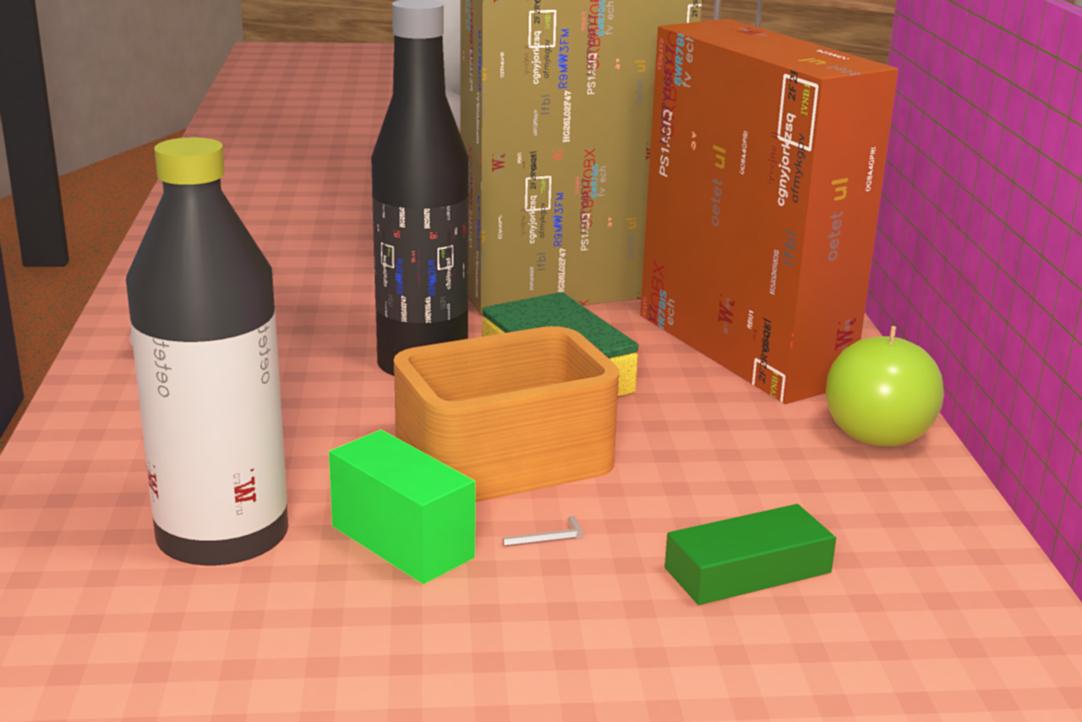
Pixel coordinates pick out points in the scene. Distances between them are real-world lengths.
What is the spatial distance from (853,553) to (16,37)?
2572 millimetres

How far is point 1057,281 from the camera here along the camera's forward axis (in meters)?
1.348

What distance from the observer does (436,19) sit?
788 mm

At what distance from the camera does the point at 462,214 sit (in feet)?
2.740

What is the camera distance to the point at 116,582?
65.6cm

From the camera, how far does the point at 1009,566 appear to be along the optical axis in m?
0.688

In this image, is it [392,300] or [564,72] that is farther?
[564,72]

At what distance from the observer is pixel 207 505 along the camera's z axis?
65.6cm

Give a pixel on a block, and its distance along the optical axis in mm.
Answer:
(749, 553), 652 mm

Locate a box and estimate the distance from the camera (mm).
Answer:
[763,199], 823 mm

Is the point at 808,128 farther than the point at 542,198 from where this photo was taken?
No

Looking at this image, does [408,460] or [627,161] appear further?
[627,161]

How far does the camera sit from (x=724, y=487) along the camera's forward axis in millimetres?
753

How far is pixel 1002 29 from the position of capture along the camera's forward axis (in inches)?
57.92

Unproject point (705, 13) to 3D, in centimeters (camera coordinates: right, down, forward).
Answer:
(43.7, -92.2, 359.7)

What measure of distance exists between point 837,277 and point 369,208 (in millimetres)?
479

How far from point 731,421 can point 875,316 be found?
1135 mm

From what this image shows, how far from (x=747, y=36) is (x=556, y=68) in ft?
0.423

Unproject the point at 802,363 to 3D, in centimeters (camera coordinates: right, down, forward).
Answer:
(16.2, 0.1, 84.0)
